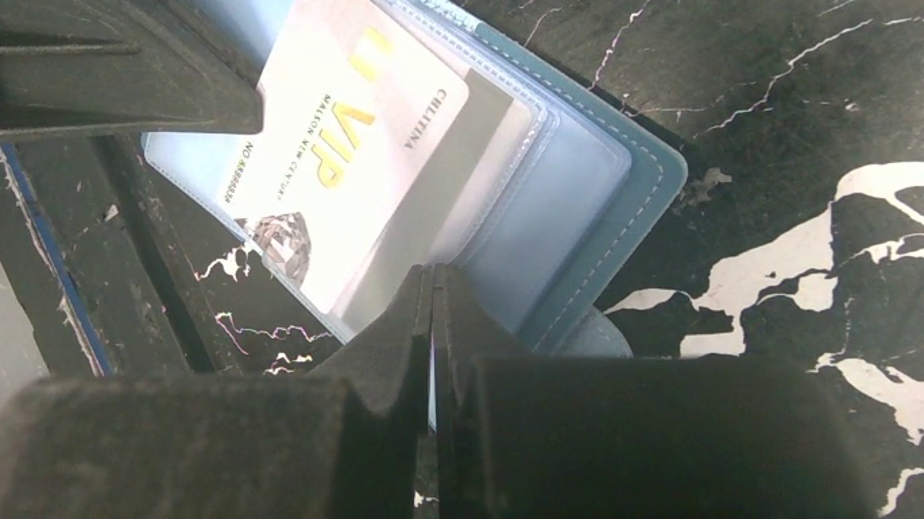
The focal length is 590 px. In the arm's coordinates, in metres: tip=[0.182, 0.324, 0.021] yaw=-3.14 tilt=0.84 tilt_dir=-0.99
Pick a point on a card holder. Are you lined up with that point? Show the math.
Card holder: at (573, 202)
Going straight down, the gripper lands at: (454, 265)
Error right in the image ≈ 0.036 m
Error up in the image ≈ 0.023 m
Image right, in the arm's axes = (cos(yaw), sin(yaw)) = (cos(-3.14), sin(-3.14)) = (-1.000, -0.002)
Image up, in the arm's axes = (-sin(yaw), cos(yaw)) = (0.002, -1.000)
Move = error right · image right + error up · image up = 0.036 · (-1.000, -0.002) + 0.023 · (0.002, -1.000) = (-0.036, -0.023) m
Goal = tip + move = (0.182, 0.324) + (-0.036, -0.023) = (0.146, 0.301) m
Length of the move = √((-0.036)² + (-0.023)²) = 0.043 m
Lined up (within 0.02 m)? 0.043 ≥ 0.02, so no
